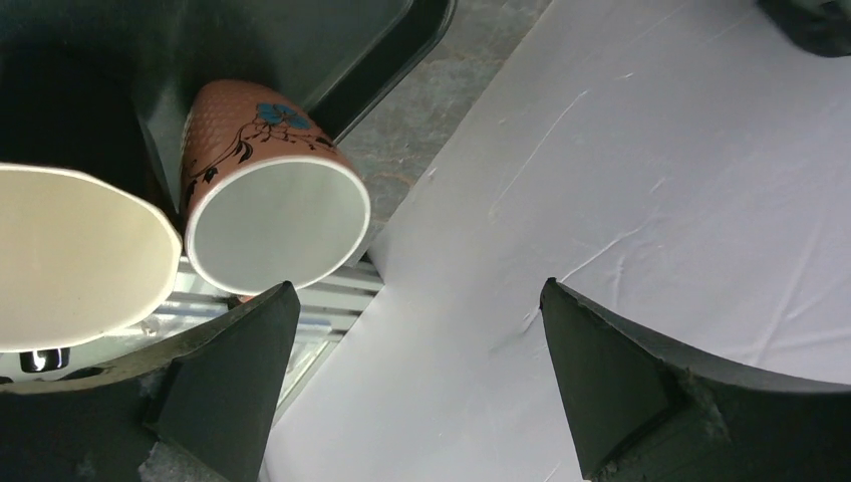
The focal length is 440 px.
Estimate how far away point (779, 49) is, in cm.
24.9
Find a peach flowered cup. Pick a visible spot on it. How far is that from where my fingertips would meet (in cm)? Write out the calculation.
Where the fingertips would meet: at (418, 291), depth ≈ 15.0 cm
Peach flowered cup: at (276, 198), depth ≈ 22.4 cm
Ahead = object depth - fingertip depth = 22.4 - 15.0 = 7.4 cm
Right of the fingertips ≈ -7.4 cm
Down from the fingertips ≈ -4.0 cm
Total distance = sqrt(ahead^2 + right^2 + down^2) = sqrt(7.4^2 + (-7.4)^2 + (-4.0)^2) = 11.2 cm
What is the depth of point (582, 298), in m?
0.12
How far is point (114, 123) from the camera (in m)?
0.17
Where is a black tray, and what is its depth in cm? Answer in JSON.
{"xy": [329, 50], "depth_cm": 25.2}
